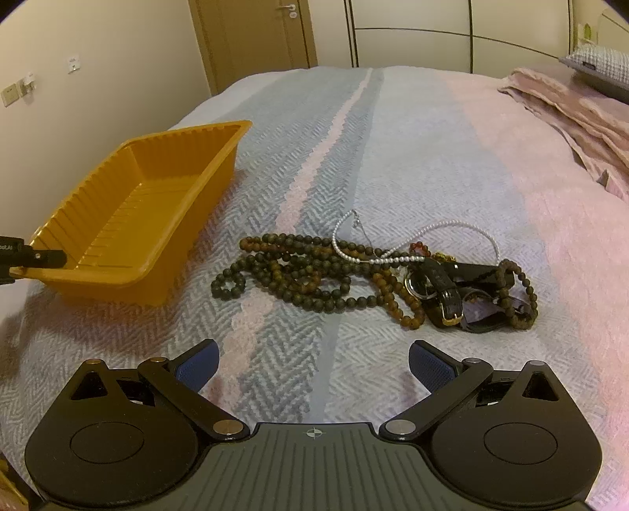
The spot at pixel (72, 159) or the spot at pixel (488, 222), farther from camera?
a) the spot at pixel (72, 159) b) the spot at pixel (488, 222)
a
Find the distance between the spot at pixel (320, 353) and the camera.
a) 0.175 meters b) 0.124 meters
a
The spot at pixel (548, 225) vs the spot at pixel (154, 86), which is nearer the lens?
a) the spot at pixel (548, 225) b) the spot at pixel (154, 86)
a
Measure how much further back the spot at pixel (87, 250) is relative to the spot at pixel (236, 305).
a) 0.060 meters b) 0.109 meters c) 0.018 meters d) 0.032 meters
a
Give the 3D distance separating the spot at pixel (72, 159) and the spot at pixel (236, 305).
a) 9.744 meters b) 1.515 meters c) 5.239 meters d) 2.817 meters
b
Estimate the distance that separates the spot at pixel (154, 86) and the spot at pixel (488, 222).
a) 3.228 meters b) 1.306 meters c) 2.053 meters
c
